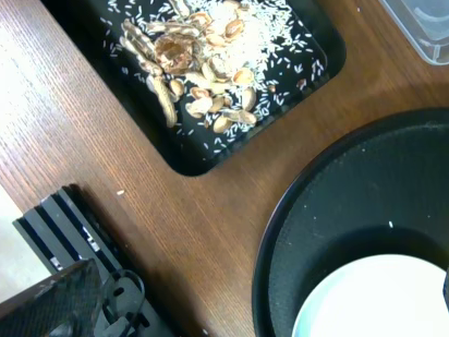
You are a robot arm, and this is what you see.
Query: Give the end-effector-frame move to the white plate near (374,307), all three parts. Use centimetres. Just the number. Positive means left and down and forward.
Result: [-9.9, +22.7, +18.2]
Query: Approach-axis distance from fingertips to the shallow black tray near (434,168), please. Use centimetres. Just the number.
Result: 24.0
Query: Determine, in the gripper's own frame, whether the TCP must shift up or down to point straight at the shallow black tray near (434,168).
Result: down
